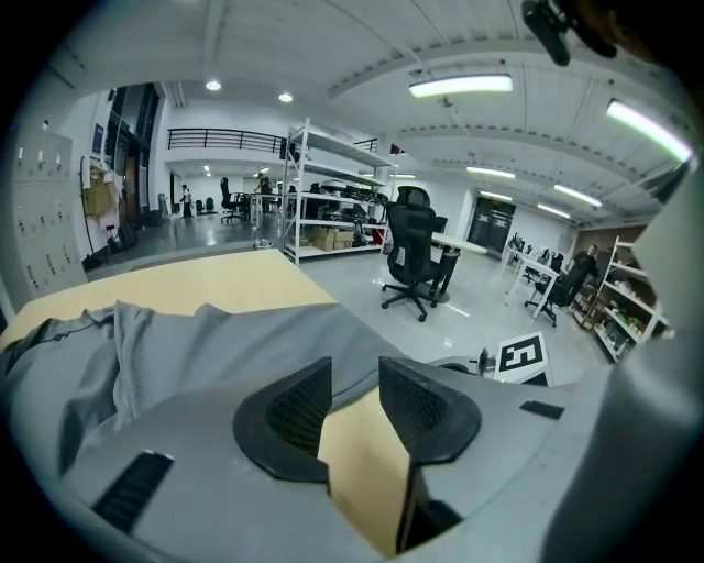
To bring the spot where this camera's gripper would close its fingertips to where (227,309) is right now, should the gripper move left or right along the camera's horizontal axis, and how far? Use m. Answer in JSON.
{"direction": "left", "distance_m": 0.222}

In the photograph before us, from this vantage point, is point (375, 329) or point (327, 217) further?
point (327, 217)

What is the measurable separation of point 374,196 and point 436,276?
2020mm

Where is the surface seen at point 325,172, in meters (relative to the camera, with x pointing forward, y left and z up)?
(2.285, 0.472, 1.655)

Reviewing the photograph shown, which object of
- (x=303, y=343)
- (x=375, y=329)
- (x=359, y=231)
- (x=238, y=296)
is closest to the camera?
(x=303, y=343)

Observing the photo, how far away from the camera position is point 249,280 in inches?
12.92

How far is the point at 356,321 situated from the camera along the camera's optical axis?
0.255 m

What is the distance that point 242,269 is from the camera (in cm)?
36.7

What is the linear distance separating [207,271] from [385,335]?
1283mm

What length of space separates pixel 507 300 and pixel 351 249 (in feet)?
9.747

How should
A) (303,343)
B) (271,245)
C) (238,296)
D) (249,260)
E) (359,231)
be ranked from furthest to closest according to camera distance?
1. (359,231)
2. (271,245)
3. (249,260)
4. (238,296)
5. (303,343)

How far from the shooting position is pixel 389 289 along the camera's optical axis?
208.5 cm

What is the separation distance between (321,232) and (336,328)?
2428 millimetres

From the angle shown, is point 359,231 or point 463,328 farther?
point 359,231

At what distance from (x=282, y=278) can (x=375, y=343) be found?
25.1cm

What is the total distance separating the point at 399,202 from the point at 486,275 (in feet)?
12.049

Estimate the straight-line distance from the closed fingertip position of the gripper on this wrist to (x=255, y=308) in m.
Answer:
0.226

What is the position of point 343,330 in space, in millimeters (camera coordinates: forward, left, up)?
(235, 17, -75)

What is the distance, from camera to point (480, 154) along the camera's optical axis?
2814mm

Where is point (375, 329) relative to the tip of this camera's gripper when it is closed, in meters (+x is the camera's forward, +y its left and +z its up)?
(1.284, -0.164, -0.380)

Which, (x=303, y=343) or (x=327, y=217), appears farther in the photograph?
(x=327, y=217)

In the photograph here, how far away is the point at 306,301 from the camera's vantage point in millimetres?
290

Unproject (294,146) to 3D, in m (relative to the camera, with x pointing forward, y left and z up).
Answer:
(2.046, 0.931, 2.013)

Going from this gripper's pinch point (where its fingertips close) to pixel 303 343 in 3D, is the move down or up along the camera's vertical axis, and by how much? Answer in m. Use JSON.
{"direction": "down", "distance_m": 0.030}

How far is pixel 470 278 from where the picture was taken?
117.94 inches

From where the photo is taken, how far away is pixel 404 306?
5.861 feet

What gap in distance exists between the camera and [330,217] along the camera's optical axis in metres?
2.501
